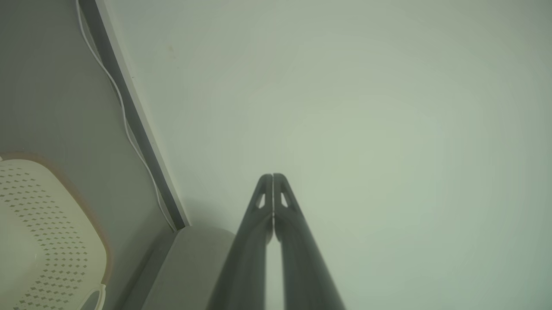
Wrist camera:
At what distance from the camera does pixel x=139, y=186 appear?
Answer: 72.2 centimeters
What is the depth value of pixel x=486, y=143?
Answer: 66.4 centimeters
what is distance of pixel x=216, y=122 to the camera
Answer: 67.5 centimeters
